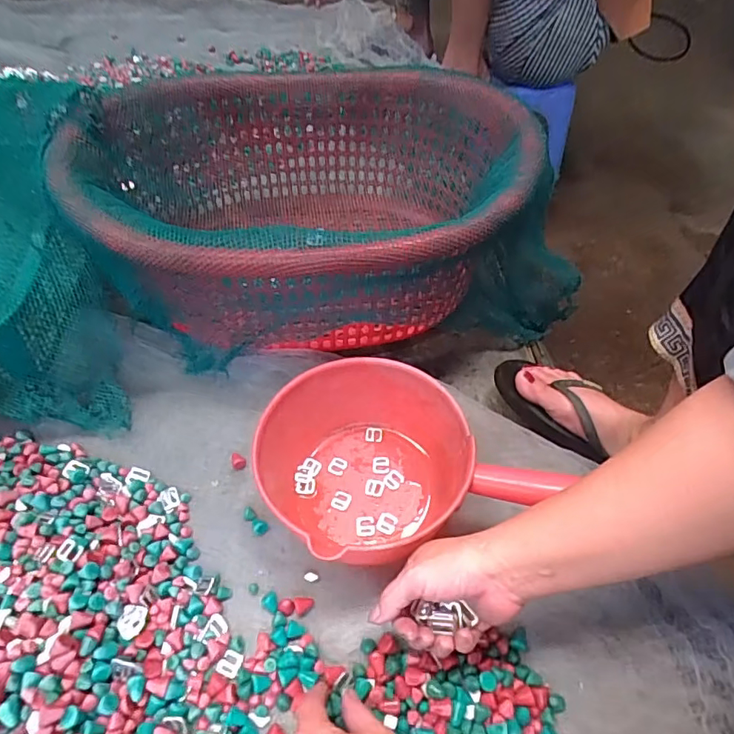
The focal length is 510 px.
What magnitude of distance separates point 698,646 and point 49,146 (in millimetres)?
749

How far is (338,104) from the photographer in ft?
2.341

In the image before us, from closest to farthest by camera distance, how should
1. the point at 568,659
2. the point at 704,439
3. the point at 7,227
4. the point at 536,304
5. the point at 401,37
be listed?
the point at 704,439 < the point at 568,659 < the point at 7,227 < the point at 536,304 < the point at 401,37

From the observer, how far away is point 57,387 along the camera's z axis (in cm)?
52.8

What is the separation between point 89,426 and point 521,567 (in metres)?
0.452

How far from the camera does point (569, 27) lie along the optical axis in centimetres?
84.8

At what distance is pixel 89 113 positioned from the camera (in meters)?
0.552

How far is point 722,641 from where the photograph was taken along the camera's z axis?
0.399 m

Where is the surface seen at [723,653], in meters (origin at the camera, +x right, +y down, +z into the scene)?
(0.274, 0.220, 0.394)

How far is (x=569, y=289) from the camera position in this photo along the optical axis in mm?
670

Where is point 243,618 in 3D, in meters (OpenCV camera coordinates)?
(-0.108, 0.218, 0.446)

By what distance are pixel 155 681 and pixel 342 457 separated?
9.83 inches

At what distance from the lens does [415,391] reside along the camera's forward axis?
508 millimetres

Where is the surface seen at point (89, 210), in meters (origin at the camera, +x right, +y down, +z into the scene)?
(-0.258, -0.146, 0.477)

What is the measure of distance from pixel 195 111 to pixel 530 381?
1.803 feet

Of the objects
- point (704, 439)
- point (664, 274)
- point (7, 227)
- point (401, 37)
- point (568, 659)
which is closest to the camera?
point (704, 439)

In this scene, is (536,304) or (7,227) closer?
(7,227)

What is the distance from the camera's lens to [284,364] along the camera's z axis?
0.607 meters

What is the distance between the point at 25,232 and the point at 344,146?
43.7 cm

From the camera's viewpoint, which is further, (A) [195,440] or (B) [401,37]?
(B) [401,37]

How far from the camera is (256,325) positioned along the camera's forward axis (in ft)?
1.827

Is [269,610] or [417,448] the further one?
[417,448]

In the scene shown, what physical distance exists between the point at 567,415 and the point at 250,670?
0.387 metres
